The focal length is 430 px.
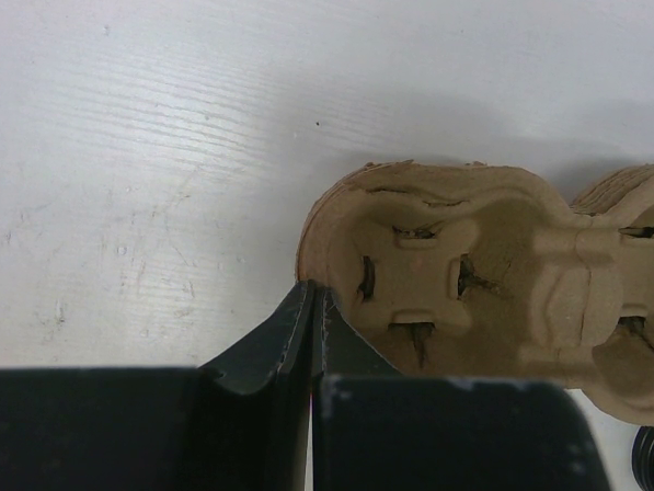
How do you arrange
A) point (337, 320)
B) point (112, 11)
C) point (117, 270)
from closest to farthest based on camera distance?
point (337, 320), point (112, 11), point (117, 270)

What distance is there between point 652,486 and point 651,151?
0.196 metres

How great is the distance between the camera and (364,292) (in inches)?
7.58

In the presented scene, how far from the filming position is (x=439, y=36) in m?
0.193

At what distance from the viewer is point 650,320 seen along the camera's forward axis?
0.206 m

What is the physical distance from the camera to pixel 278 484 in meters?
0.072

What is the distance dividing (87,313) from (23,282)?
32 millimetres

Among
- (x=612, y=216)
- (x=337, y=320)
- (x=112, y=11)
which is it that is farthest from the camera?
(x=112, y=11)

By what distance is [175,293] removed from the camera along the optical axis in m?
0.210

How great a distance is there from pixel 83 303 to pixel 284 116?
0.132 metres

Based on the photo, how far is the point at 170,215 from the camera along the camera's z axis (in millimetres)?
202

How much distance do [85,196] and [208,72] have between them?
0.080 m

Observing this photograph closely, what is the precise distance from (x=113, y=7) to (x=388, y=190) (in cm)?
14.1

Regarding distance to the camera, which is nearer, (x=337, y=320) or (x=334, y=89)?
(x=337, y=320)

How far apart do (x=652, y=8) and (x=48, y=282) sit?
1.023 ft

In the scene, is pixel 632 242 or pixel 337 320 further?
pixel 632 242

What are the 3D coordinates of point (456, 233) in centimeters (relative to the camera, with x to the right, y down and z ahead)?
(5.6, -0.5, 18.6)

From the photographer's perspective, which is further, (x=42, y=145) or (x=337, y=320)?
(x=42, y=145)

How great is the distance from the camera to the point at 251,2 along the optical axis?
184 mm

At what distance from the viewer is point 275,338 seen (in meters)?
0.095

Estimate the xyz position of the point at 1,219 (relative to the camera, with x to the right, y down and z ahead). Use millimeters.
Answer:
(-149, -12, 196)

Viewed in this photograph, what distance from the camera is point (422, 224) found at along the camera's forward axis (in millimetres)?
177

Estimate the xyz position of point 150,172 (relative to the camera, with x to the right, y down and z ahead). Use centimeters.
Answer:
(-8.1, -3.3, 19.6)
